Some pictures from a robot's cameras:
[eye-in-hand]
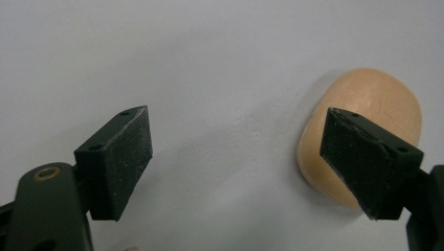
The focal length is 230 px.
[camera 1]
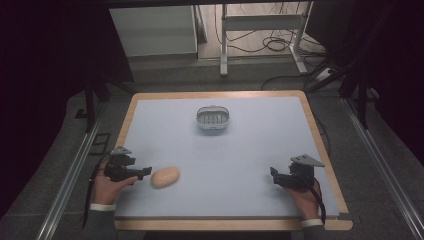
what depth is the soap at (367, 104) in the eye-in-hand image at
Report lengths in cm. I'd estimate 12.5 cm.
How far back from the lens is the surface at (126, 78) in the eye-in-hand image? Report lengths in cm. That's 13.9 cm.
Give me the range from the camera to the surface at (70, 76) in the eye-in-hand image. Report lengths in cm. Maybe 13.4 cm.
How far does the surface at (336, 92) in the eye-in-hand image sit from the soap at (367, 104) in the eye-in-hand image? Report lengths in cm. I get 1.7 cm.
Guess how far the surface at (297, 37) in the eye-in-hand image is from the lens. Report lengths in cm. It's roughly 17.2 cm from the lens.
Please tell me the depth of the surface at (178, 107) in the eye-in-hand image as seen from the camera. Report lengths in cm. Estimated at 13.8 cm.
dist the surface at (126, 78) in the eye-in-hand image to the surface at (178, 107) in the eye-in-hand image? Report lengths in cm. Roughly 3.7 cm.
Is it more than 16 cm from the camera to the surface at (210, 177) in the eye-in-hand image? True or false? false
